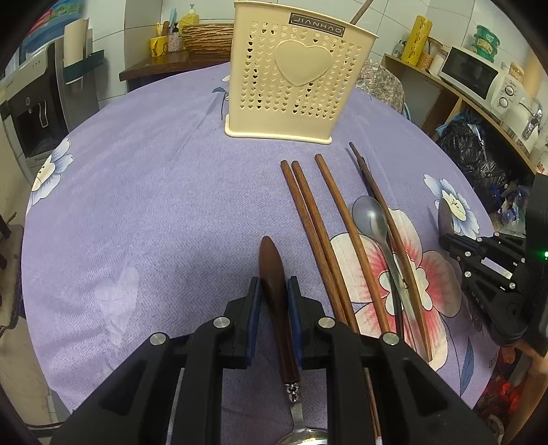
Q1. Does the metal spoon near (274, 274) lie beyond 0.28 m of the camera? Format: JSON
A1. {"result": false}

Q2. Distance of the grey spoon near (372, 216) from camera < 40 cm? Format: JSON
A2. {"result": true}

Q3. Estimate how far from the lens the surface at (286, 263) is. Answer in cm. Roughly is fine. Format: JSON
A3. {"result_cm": 14}

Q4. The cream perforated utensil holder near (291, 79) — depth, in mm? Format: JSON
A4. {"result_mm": 167}

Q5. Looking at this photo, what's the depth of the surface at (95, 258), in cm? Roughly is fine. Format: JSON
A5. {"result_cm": 11}

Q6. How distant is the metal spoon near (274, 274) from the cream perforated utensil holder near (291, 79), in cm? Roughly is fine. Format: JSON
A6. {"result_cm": 18}

